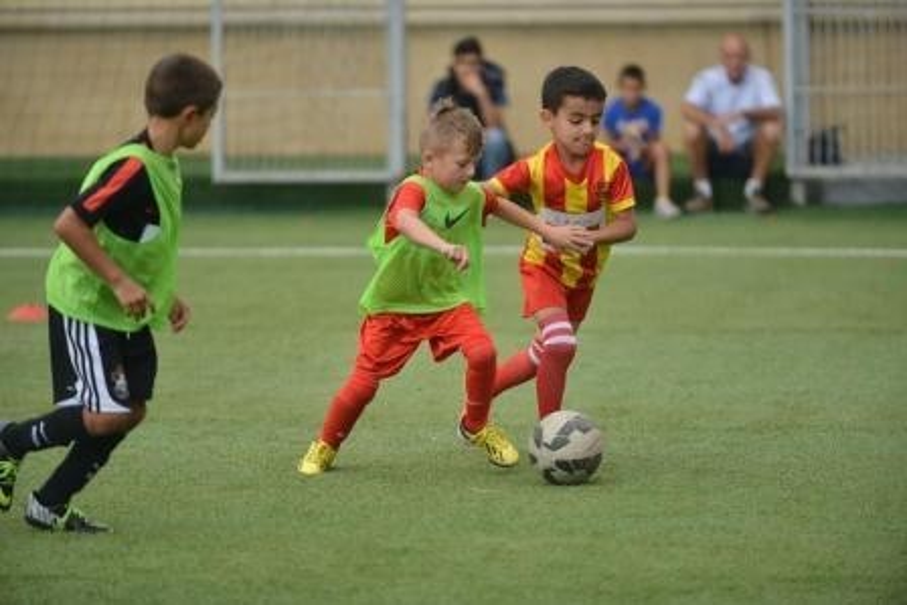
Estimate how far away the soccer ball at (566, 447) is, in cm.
1565.7
